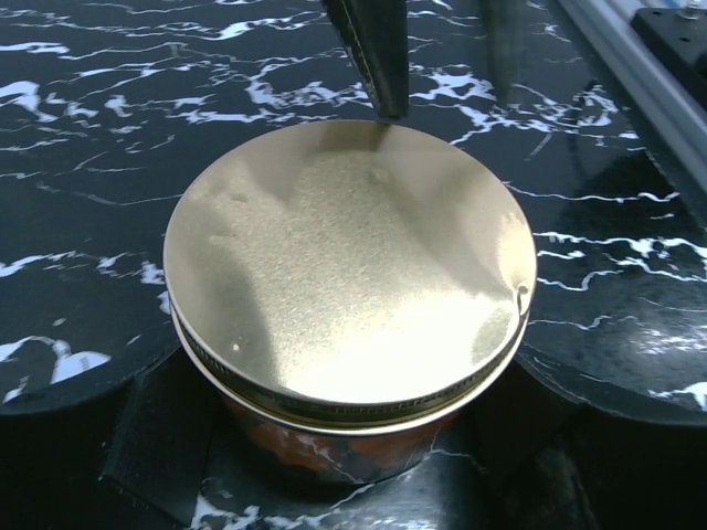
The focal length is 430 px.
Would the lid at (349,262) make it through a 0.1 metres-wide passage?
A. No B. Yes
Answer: B
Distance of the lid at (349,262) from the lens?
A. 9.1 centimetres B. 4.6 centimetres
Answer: A
